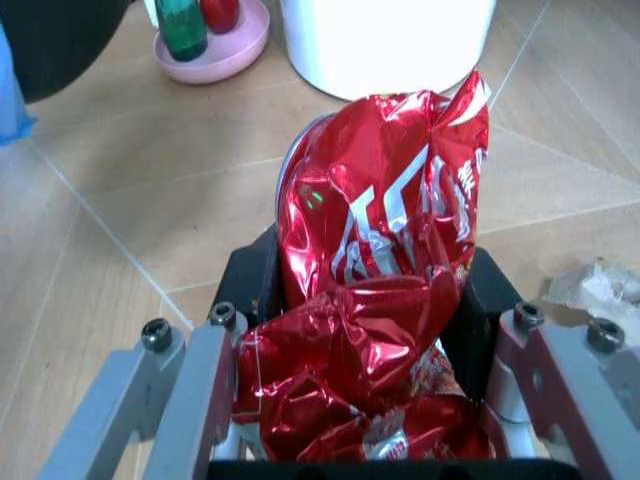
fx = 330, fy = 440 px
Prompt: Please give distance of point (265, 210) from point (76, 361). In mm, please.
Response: approx 245 mm

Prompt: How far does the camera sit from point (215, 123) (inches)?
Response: Looks like 20.1 in.

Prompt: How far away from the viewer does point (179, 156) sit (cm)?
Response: The camera is 48.3 cm from point (179, 156).

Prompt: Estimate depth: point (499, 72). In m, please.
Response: Looks like 0.499 m.

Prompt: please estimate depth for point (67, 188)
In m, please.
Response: The camera is 0.478 m from point (67, 188).

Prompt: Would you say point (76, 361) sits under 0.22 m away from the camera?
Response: Nope

